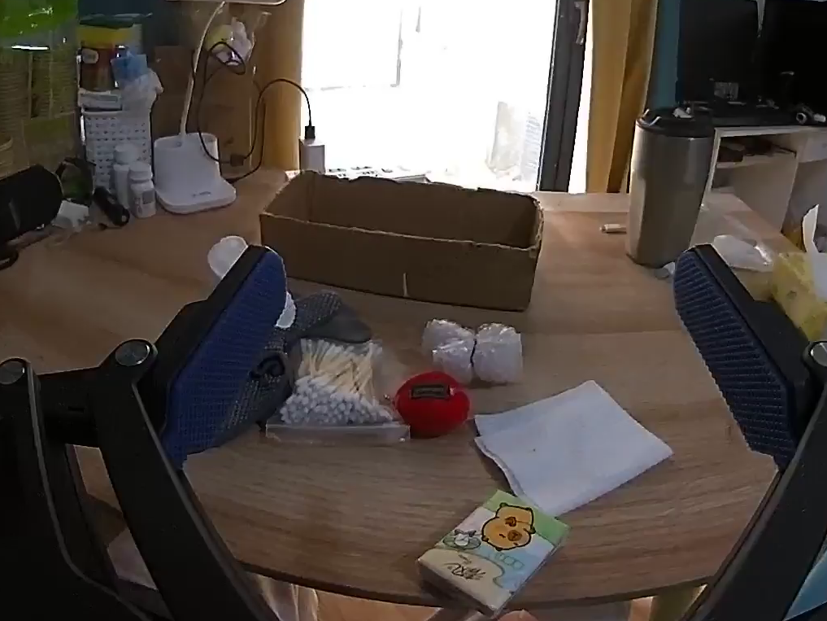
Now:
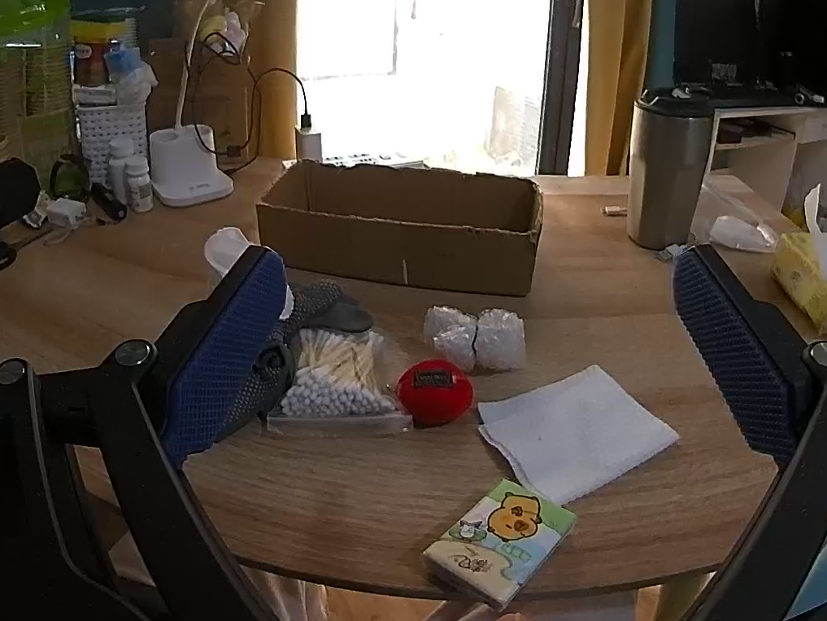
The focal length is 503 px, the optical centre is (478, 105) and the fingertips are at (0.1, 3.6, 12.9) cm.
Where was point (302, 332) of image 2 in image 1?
[302, 341]
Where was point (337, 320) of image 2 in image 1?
[337, 330]
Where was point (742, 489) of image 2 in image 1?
[733, 504]
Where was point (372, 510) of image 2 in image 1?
[367, 517]
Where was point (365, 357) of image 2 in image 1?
[364, 368]
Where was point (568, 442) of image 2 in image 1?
[562, 455]
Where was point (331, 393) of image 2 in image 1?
[330, 402]
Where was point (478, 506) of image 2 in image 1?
[472, 516]
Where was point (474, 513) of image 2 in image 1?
[469, 522]
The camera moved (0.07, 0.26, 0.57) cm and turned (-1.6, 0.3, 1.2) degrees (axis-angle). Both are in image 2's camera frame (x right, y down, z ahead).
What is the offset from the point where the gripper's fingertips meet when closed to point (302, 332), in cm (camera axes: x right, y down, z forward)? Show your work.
Match in image 1: (302, 341)
Lens distortion: too large to triangulate
Estimated depth ≈ 30.7 cm
Right of the camera ≈ -12.2 cm
Down from the camera ≈ 15.7 cm
Offset = (right, down, depth) − fingertips = (-12.2, 15.7, 30.7) − (0.1, 3.6, 12.9) = (-12.3, 12.1, 17.8) cm
Between the fingers? no
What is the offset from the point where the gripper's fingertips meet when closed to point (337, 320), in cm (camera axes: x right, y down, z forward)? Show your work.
Match in image 1: (337, 330)
Lens distortion: too large to triangulate
Estimated depth ≈ 31.6 cm
Right of the camera ≈ -9.8 cm
Down from the camera ≈ 14.9 cm
Offset = (right, down, depth) − fingertips = (-9.8, 14.9, 31.6) − (0.1, 3.6, 12.9) = (-9.9, 11.3, 18.7) cm
Between the fingers? no
